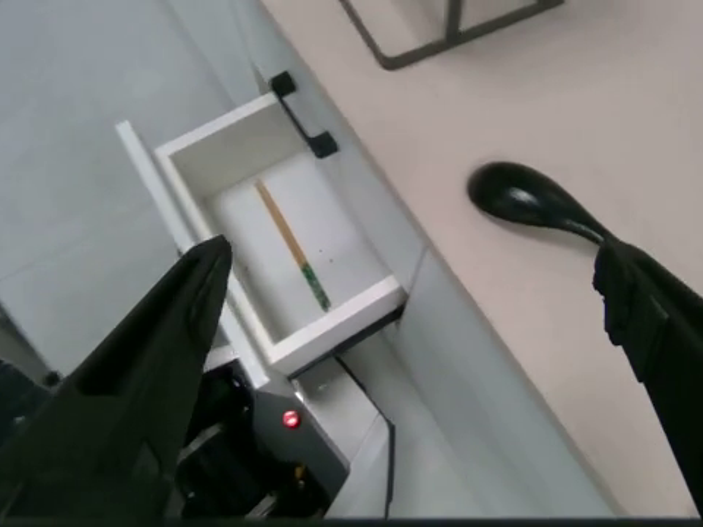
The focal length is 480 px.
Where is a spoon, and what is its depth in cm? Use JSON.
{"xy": [513, 192], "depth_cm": 27.6}
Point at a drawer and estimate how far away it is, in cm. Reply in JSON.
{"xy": [236, 177], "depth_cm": 74.3}
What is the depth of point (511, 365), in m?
0.274
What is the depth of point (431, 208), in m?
0.294
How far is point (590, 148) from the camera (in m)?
0.310
